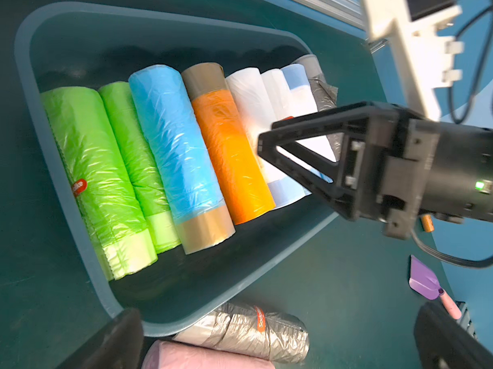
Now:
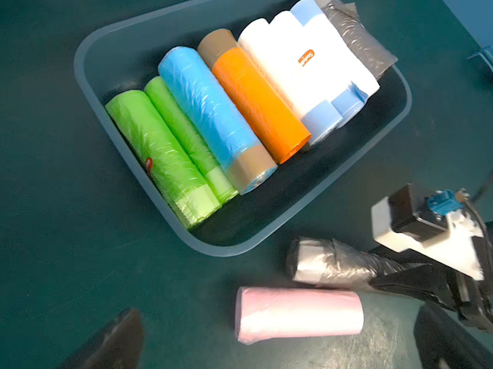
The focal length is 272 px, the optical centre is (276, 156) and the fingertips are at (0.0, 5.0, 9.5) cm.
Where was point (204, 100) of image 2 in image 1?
[178, 138]
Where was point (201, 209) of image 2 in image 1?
[133, 262]
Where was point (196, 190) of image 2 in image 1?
[133, 236]
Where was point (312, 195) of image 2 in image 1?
[260, 273]
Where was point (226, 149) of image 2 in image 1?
[187, 202]
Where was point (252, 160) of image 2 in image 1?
[213, 222]
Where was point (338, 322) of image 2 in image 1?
out of view
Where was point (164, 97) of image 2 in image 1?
[123, 109]
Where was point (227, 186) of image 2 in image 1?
[172, 239]
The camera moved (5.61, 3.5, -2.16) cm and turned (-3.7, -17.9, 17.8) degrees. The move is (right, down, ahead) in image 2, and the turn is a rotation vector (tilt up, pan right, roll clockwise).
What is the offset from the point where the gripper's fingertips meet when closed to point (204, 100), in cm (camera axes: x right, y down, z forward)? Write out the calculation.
In image 1: (178, 138)
Lens distortion: small
Without the rotation = (178, 138) rotated by (3.7, 17.9, -17.8) degrees = (262, 138)
Disparity in x = 262 - 204 = 58 px
Pixels from centre = 262 - 276 = -14 px
Depth = (focal length * move right - pixels from centre * move ahead) / disparity = (272 * 5.61 - (-14) * (-2.16)) / 58 = (1525.92 - 30.24) / 58 = 1495.68 / 58 = 25.8 cm
Right of the camera ~ -6.8 cm
Down from the camera ~ -5.0 cm
Offset = (right, down, depth) - fingertips = (-6.8, -5.0, 25.8) - (0.0, 5.0, 9.5) = (-6.8, -10.0, 16.3) cm
Between the fingers? no
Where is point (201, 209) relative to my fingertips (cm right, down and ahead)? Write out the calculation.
In image 1: (133, 262)
Lens distortion: small
Without the rotation = (133, 262) rotated by (3.7, 17.9, -17.8) degrees = (261, 256)
Disparity in x = 261 - 201 = 60 px
Pixels from centre = 261 - 276 = -15 px
Depth = (focal length * move right - pixels from centre * move ahead) / disparity = (272 * 5.61 - (-15) * (-2.16)) / 60 = (1525.92 - 32.4) / 60 = 1493.52 / 60 = 24.9 cm
Right of the camera ~ -6.8 cm
Down from the camera ~ 4.6 cm
Offset = (right, down, depth) - fingertips = (-6.8, 4.6, 24.9) - (0.0, 5.0, 9.5) = (-6.8, -0.4, 15.4) cm
Between the fingers? no
